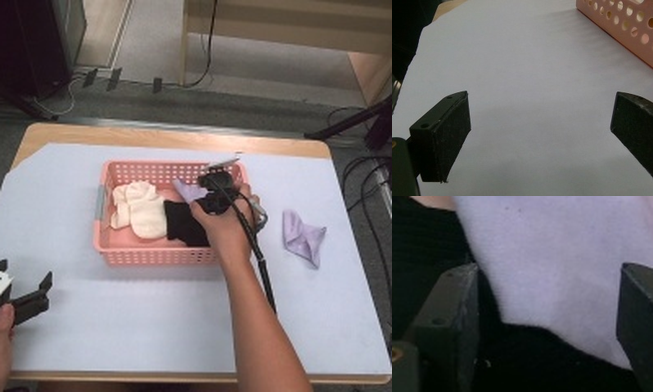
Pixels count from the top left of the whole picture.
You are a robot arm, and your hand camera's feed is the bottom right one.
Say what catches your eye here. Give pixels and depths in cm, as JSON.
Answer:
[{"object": "lilac cloth", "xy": [585, 233], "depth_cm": 12.7}]

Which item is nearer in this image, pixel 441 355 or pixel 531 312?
pixel 441 355

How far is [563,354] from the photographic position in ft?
0.390

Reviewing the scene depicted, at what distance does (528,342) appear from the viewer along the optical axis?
0.368ft

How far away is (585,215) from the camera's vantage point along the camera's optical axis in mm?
128

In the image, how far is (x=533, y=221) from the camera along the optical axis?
0.412 feet

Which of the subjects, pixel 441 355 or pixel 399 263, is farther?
pixel 399 263

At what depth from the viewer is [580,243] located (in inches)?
4.97

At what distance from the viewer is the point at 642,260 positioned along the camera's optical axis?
0.381ft

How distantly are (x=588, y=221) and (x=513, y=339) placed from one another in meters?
0.052

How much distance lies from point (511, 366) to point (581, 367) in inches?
0.99

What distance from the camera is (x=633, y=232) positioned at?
0.414ft

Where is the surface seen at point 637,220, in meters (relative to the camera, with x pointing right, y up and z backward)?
(0.040, 0.026, -0.127)

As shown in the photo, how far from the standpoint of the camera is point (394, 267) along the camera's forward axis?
0.386ft

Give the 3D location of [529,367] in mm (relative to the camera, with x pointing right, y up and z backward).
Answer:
(2, -23, -114)

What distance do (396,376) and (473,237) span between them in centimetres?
6.7

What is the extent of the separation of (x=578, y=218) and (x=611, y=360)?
0.052m
